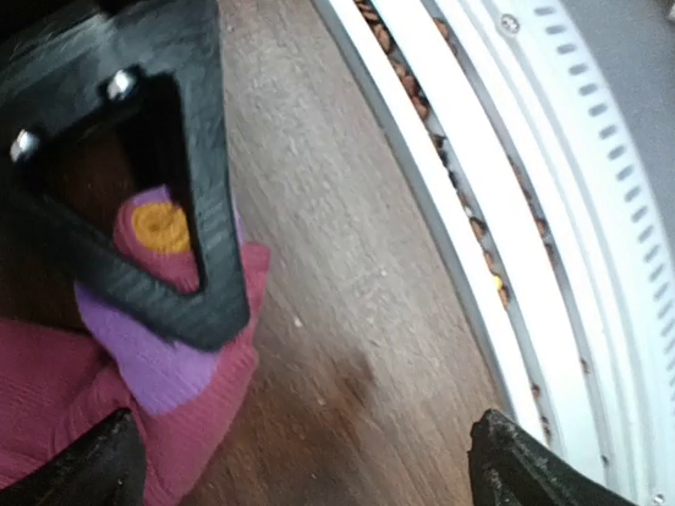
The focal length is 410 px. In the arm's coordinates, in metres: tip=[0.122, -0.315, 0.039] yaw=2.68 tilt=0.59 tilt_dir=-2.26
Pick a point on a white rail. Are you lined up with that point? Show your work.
White rail: pixel (537, 164)
Spot straight below the gripper: (291, 402)
Gap right in the image ≈ 0.101 m
Gap up in the image ≈ 0.087 m
Image right, in the arm's axes = (cos(yaw), sin(yaw)) = (cos(2.68), sin(2.68)) = (-0.895, 0.445)
Image up, in the arm's axes = (-sin(yaw), cos(yaw)) = (-0.445, -0.895)
Move = gap right * image right + gap up * image up = 0.101 * (-0.895, 0.445) + 0.087 * (-0.445, -0.895) = (-0.129, -0.033) m
Goal = tip + move = (0.122, -0.315) + (-0.129, -0.033) = (-0.007, -0.348) m
Length of the move = sqrt((-0.129)^2 + (-0.033)^2) = 0.133 m
Lined up (within 0.02 m)? 0.133 >= 0.02, so no
